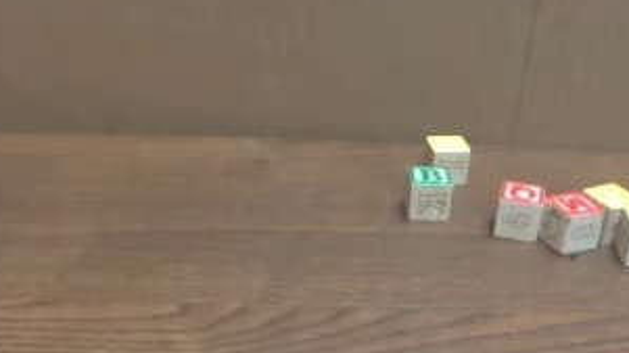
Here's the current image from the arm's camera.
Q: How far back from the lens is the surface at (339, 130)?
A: 632 millimeters.
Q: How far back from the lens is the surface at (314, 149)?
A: 604 millimeters.
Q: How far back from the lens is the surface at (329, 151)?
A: 600 millimeters.
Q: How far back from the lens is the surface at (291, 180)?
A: 548 millimeters.
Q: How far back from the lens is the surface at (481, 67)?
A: 598 millimeters.
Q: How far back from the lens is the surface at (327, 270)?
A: 433 millimeters.
